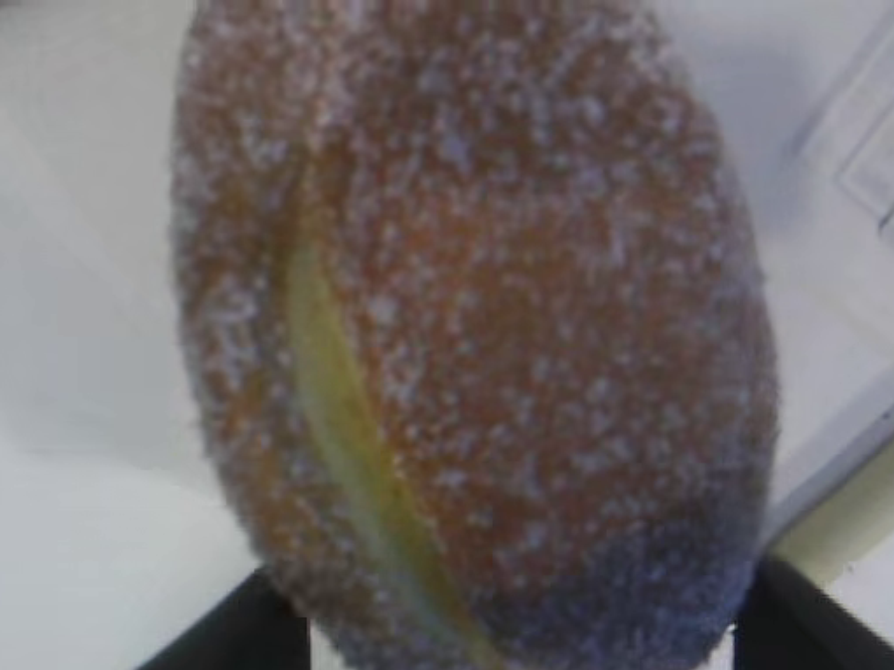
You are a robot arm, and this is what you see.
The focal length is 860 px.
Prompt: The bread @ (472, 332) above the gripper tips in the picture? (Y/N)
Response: Y

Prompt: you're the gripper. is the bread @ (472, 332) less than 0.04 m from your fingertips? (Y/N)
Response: N

